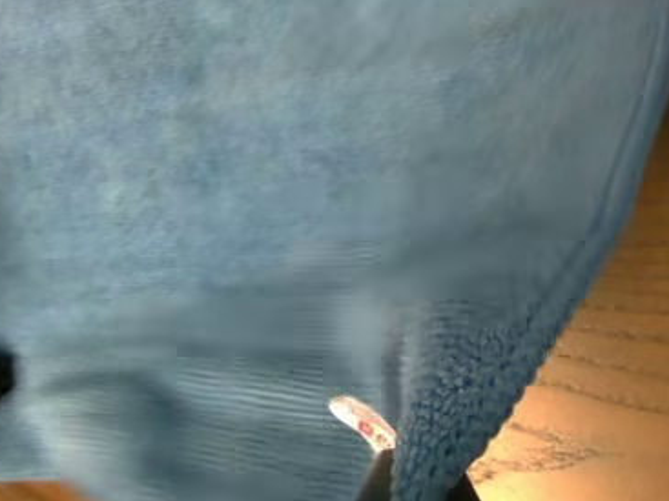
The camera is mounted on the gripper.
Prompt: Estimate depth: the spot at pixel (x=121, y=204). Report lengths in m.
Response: 0.222 m

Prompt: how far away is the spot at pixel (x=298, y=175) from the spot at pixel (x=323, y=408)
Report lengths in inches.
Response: 3.0 in

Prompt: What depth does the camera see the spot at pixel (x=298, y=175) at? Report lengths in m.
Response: 0.187 m

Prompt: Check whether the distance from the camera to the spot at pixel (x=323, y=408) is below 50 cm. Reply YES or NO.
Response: YES

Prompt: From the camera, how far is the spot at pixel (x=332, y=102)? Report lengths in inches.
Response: 7.0 in

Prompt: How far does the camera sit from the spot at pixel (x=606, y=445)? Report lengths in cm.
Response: 15.6 cm

